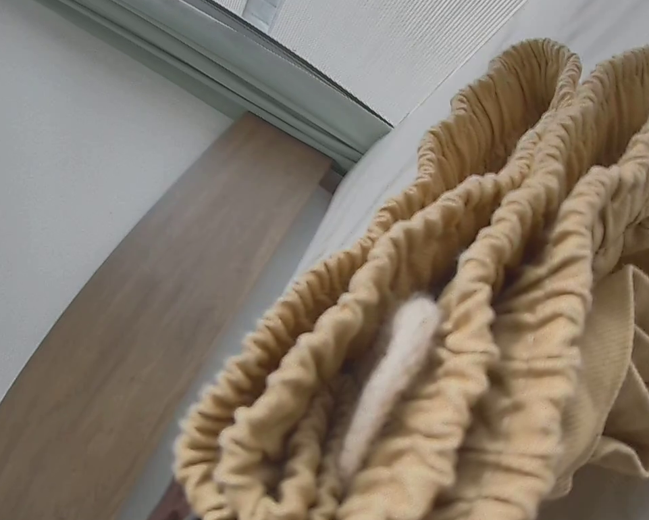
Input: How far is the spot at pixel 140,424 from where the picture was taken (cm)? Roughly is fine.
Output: about 77 centimeters
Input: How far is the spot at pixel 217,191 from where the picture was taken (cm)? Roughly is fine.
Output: about 110 centimeters
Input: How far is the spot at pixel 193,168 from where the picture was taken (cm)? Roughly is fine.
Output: about 110 centimeters
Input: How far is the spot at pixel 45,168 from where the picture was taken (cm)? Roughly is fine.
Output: about 94 centimeters
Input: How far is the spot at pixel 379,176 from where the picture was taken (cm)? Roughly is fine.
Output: about 82 centimeters
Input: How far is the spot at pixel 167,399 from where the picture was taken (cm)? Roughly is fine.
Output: about 82 centimeters
